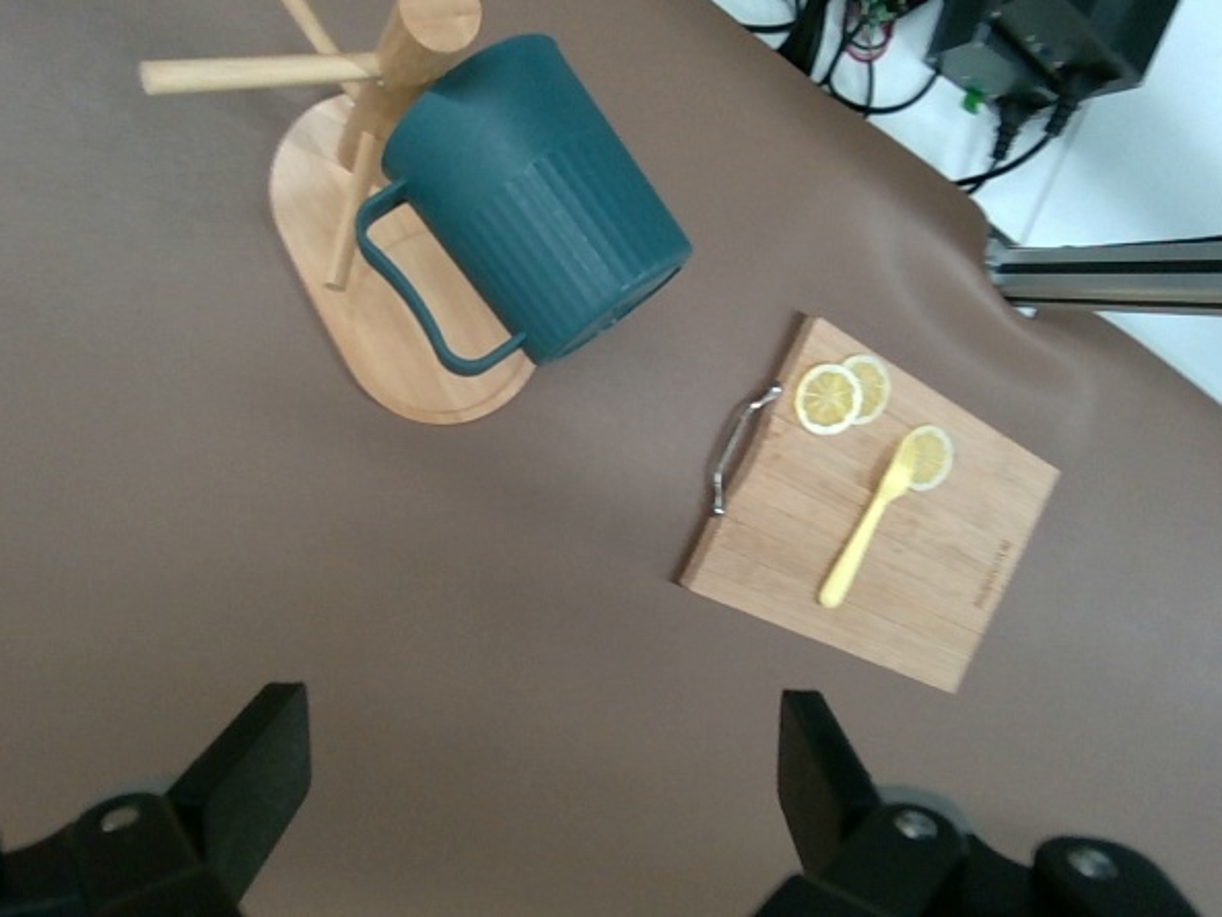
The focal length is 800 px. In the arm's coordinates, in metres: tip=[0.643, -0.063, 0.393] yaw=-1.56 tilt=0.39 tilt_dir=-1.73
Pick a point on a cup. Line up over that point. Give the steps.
Cup: pixel (540, 198)
Where the gripper would land: (354, 444)
Offset right in the image ≈ 0.043 m
Offset up in the image ≈ 0.124 m
Image right, in the arm's axes = (cos(yaw), sin(yaw)) = (cos(-1.56), sin(-1.56)) = (0.011, -1.000)
Image up, in the arm's axes = (-sin(yaw), cos(yaw)) = (1.000, 0.011)
Move = offset right * image right + offset up * image up = 0.043 * (0.011, -1.000) + 0.124 * (1.000, 0.011) = (0.124, -0.042) m
Target = tip + move = (0.643, -0.063) + (0.124, -0.042) = (0.767, -0.105) m
Length of the move = sqrt(0.124^2 + (-0.042)^2) = 0.131 m
Lined up before the move (within 0.02 m)? 0.131 >= 0.02, so no
